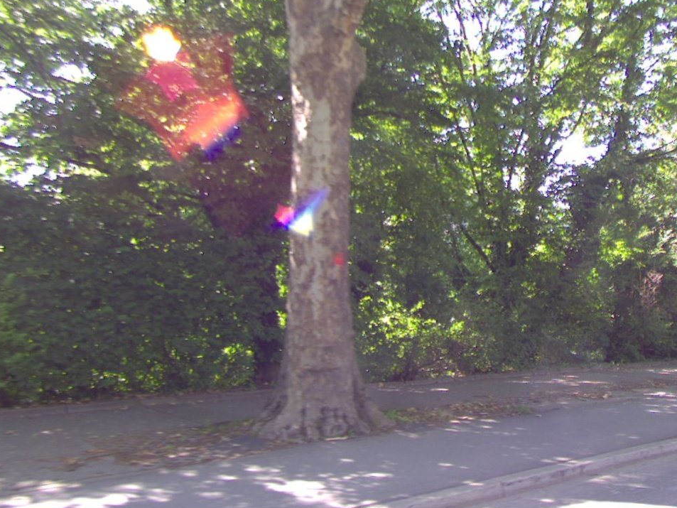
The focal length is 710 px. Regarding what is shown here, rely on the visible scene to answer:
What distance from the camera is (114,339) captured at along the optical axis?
990 centimetres

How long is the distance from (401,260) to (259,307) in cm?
361

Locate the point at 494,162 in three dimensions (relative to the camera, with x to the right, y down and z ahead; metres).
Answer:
(3.51, -1.97, 15.93)

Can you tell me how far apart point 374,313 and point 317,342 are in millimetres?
8546

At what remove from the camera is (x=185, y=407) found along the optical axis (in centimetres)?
983

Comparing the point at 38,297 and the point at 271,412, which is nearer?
the point at 271,412

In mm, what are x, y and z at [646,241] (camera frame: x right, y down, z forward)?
(9439, -348, 21376)

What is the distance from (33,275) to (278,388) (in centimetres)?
374

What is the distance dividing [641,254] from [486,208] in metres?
6.83

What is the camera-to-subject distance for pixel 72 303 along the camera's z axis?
9.64m

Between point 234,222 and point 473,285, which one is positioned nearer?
point 234,222

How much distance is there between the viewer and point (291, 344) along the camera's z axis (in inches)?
310

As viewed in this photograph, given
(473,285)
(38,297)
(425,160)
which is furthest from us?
(473,285)

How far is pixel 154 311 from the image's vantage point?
34.3 ft

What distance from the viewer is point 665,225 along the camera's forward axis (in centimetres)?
2169

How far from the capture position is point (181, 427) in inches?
324

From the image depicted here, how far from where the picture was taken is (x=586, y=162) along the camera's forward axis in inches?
712

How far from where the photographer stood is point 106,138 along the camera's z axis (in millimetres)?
9515

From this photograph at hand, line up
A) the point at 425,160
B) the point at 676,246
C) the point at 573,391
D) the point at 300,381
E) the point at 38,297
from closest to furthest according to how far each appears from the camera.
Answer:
the point at 300,381 → the point at 38,297 → the point at 573,391 → the point at 425,160 → the point at 676,246

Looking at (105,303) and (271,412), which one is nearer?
(271,412)

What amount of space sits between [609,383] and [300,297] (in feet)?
27.7

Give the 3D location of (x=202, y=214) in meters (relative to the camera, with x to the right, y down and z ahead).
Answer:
(-2.44, -0.67, 12.83)

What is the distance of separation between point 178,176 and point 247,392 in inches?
146
